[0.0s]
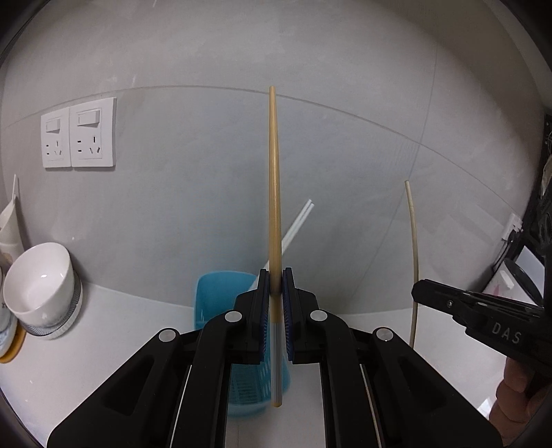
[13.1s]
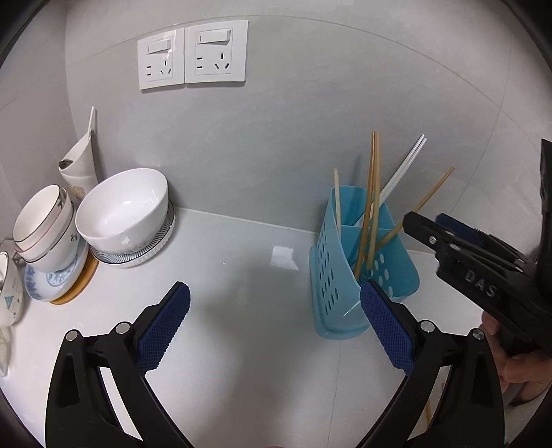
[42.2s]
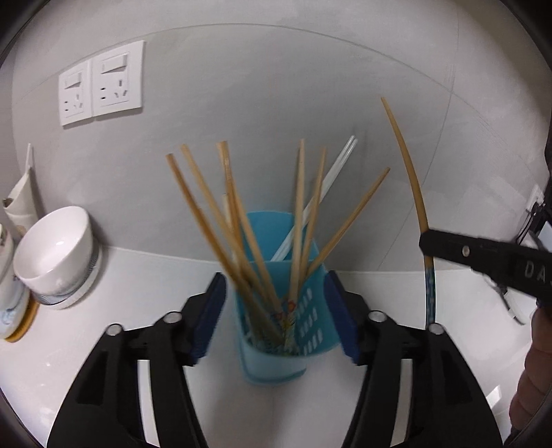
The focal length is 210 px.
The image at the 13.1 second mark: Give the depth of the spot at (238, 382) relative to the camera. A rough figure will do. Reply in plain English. About 203 mm from the camera.
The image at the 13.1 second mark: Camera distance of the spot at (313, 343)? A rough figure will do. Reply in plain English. Close to 247 mm.
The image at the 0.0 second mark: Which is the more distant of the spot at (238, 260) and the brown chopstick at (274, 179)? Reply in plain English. The spot at (238, 260) lies farther out.
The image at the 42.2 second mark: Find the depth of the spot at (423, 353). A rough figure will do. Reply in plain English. Maybe 55 mm.
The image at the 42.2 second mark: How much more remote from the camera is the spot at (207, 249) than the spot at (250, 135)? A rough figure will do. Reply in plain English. 107 mm more distance.
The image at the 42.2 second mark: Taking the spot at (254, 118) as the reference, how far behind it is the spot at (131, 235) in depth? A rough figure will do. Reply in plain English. Looks like 100 mm.
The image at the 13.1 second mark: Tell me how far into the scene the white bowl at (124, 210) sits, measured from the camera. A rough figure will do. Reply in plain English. Roughly 340 mm.
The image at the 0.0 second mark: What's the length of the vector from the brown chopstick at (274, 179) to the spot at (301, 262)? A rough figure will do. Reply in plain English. Straight line: 193 mm.
